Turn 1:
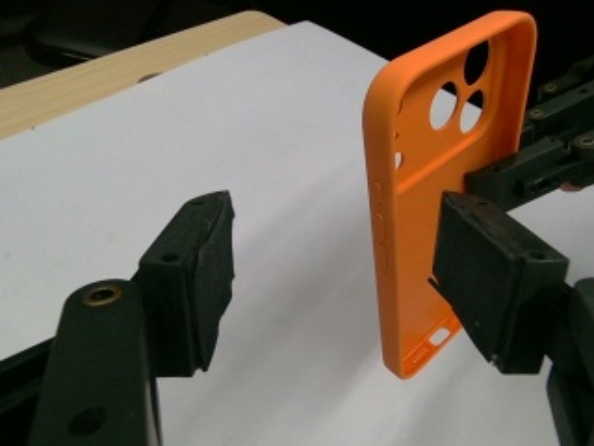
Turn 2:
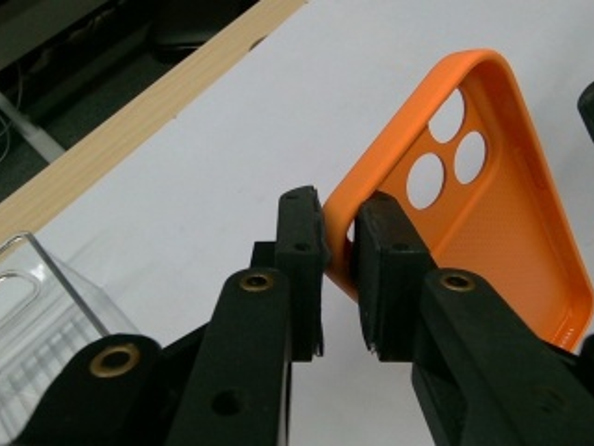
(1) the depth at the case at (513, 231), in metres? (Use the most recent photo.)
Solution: Looks like 0.140 m.
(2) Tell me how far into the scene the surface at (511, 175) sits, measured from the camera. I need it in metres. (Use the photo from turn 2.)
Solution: Its depth is about 0.130 m.
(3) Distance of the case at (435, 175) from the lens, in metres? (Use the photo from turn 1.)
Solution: It's 0.153 m away.
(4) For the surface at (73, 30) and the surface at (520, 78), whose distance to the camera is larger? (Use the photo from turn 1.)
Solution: The surface at (73, 30) is deeper.
